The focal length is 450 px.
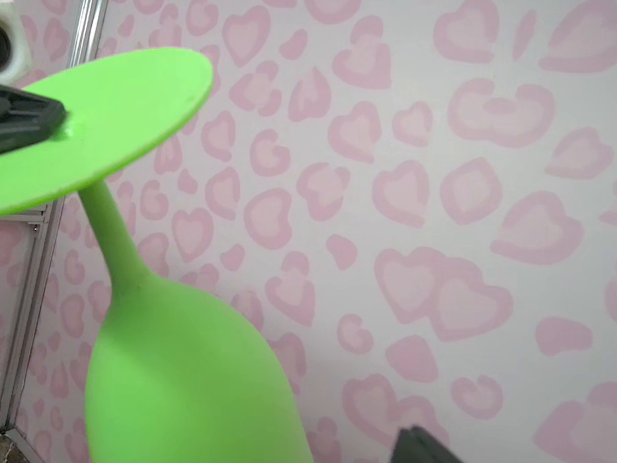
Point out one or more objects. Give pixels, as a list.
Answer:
- green wine glass (197, 421)

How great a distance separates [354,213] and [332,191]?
0.034 metres

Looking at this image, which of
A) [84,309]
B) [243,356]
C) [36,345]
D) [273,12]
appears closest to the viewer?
[243,356]

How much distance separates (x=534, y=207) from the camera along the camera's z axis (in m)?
0.479

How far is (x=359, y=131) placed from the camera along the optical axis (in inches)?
21.07

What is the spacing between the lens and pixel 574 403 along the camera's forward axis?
0.466 m

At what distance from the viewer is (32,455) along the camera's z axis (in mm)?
703

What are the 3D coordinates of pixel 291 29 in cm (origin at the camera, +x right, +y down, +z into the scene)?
(-2.4, -23.9, 56.4)

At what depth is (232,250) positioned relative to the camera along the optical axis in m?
0.588

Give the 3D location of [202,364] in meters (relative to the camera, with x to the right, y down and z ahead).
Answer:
(-0.032, 0.037, 0.131)

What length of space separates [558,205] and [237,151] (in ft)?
1.091

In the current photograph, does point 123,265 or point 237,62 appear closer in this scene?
point 123,265

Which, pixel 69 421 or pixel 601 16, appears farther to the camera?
pixel 69 421

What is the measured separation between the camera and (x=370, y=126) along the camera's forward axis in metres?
0.531

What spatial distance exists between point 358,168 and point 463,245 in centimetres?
12.5

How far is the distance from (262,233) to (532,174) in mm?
275

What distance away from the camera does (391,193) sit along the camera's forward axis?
0.522m

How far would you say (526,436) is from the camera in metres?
0.477
